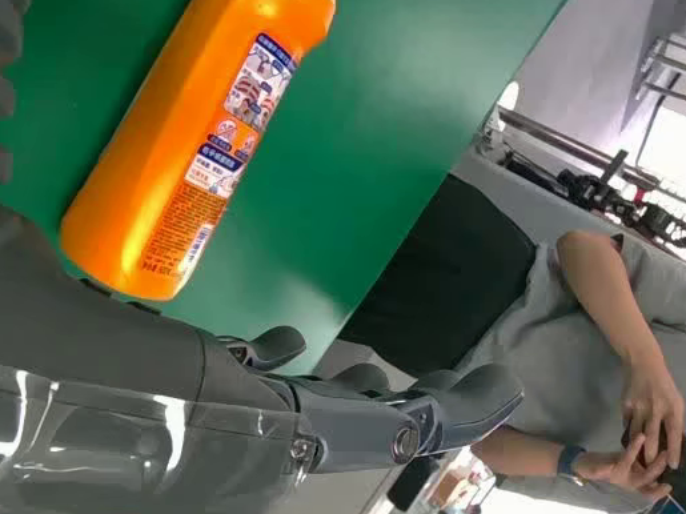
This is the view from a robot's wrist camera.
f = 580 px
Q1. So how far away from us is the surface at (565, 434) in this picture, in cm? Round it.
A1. The depth is 94 cm.

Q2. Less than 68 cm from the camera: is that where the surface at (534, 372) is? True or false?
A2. False

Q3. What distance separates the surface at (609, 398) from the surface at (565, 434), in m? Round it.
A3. Around 0.09 m.

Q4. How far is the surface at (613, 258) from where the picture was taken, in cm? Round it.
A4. Roughly 89 cm.

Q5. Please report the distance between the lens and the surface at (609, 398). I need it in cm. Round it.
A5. It's 92 cm away.

